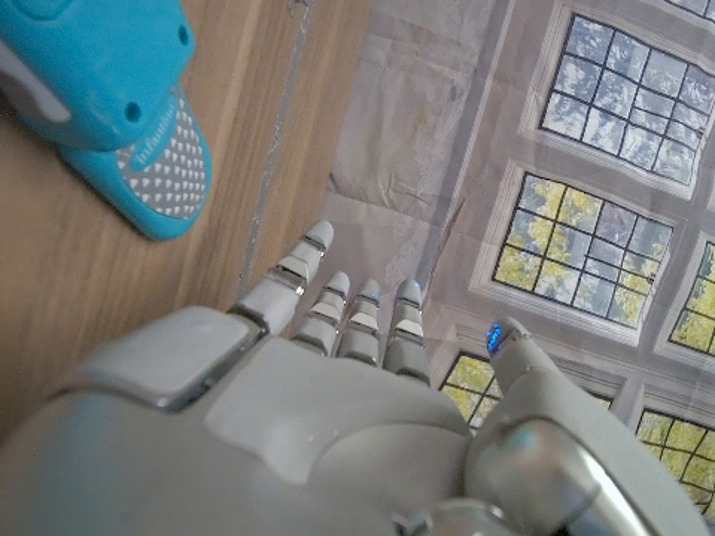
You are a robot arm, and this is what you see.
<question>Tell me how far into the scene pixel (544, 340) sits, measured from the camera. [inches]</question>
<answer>20.3 in.</answer>
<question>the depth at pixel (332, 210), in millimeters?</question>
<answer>532 mm.</answer>
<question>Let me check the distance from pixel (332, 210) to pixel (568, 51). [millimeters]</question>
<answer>429 mm.</answer>
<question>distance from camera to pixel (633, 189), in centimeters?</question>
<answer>50.5 cm.</answer>
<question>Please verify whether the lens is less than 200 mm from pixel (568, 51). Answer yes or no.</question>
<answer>No.</answer>
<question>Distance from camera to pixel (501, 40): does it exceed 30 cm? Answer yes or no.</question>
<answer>Yes.</answer>
